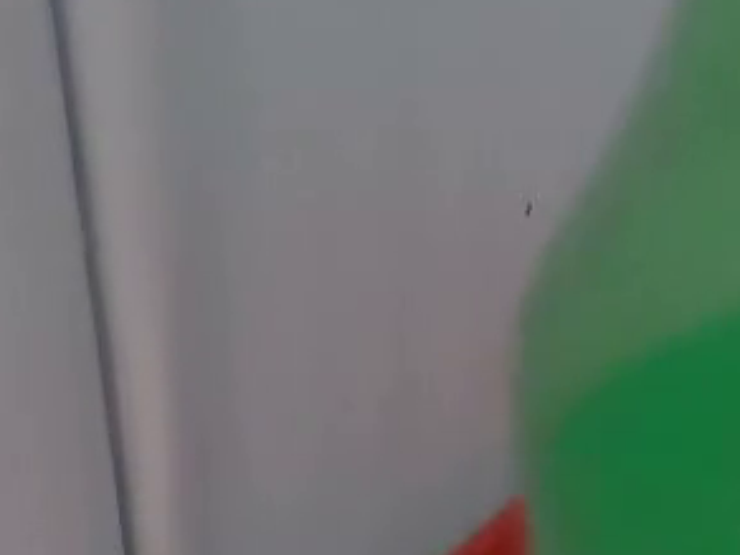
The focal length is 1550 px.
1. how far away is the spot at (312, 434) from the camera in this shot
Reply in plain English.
The estimated depth of the spot at (312, 434) from the camera is 32.6 centimetres.
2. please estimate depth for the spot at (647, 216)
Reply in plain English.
Looking through the camera, the spot at (647, 216) is about 38.8 centimetres away.
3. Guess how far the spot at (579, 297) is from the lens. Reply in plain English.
The distance from the camera to the spot at (579, 297) is 38.3 centimetres.
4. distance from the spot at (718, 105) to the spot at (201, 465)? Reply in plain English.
The distance of the spot at (718, 105) from the spot at (201, 465) is about 16.6 centimetres.
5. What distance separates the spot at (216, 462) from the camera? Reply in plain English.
Relative to the camera, the spot at (216, 462) sits at a depth of 30.9 centimetres.
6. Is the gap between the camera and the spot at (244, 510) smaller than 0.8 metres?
Yes
